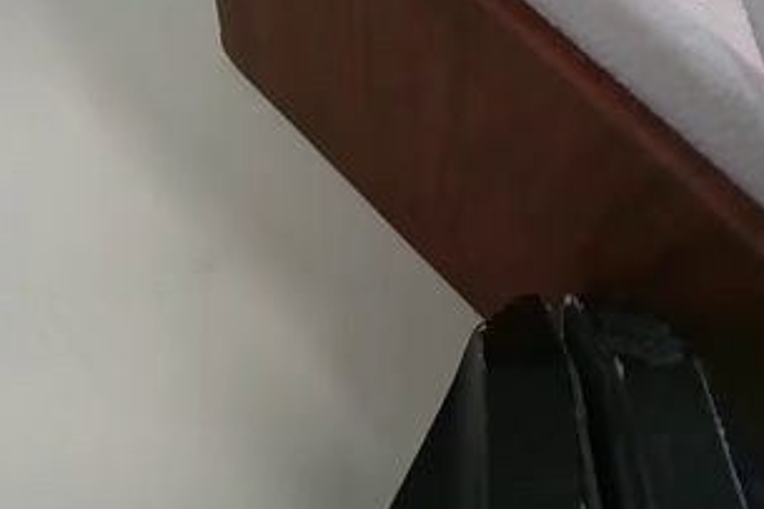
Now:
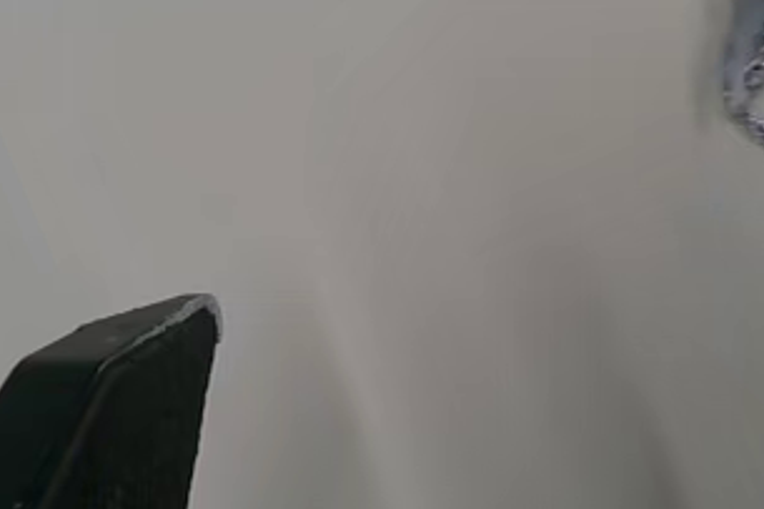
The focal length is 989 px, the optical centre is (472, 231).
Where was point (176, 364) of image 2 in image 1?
on the gripper
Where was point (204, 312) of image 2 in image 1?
on the gripper
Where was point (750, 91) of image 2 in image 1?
out of view
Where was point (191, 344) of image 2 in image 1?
on the gripper
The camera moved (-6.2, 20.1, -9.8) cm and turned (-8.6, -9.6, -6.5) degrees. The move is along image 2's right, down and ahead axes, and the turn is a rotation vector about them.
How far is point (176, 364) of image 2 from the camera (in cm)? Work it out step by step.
Same point in image 1: it moves with the camera, so can't triangulate
Estimated depth: about 8.9 cm
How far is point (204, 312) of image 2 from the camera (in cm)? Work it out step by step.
Same point in image 1: it moves with the camera, so can't triangulate
Estimated depth: about 9.9 cm
